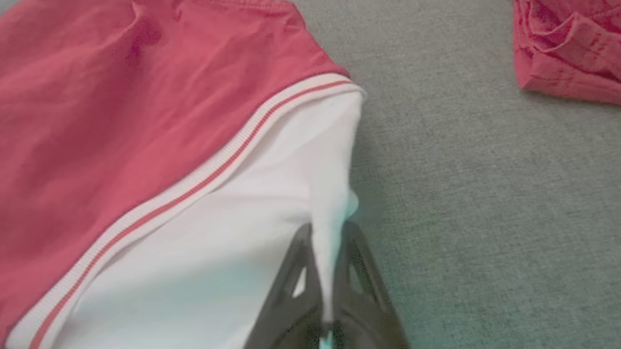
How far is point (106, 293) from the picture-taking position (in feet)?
0.480

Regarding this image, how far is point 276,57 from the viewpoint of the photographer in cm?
20.9

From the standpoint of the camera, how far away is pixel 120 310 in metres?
0.144

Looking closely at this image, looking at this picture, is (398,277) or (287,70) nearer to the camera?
(398,277)

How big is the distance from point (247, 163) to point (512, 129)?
11.8cm

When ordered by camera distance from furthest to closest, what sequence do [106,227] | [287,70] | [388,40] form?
[388,40], [287,70], [106,227]

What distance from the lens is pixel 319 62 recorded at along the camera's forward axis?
0.202 metres

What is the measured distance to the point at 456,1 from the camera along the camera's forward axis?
28.6 centimetres

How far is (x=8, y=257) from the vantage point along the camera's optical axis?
7.14 inches

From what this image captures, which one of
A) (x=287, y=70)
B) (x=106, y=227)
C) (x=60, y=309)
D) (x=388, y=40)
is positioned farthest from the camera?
(x=388, y=40)

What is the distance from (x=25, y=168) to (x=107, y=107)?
0.136ft

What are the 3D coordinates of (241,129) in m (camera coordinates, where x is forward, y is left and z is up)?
(0.183, 0.027, 0.017)

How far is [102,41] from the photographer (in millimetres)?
221

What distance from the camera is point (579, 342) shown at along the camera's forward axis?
0.466 ft

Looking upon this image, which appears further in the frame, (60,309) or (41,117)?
(41,117)

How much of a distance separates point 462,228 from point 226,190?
89mm

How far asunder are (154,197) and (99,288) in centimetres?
4.1

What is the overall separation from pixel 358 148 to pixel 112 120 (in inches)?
4.27

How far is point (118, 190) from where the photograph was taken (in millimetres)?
190

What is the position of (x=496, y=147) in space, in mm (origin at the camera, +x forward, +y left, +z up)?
(196, -79, 11)

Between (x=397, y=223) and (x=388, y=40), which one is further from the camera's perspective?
(x=388, y=40)

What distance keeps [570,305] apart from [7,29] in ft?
0.850

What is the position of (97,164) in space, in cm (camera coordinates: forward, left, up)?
(19.8, 9.0, 0.4)
